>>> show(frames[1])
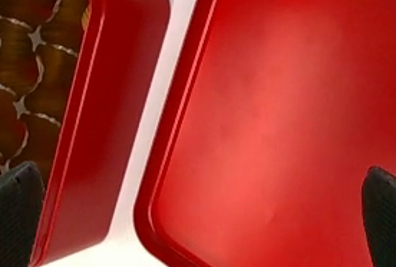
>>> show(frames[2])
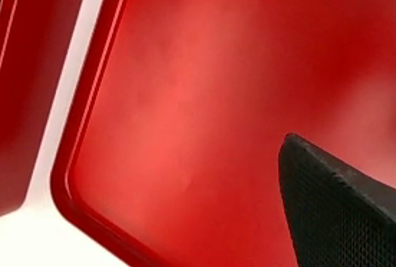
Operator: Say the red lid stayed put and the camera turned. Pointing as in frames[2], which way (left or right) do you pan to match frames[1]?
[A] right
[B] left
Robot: B
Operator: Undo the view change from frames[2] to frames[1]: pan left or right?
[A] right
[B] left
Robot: A
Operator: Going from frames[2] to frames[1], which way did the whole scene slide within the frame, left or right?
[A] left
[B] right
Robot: B
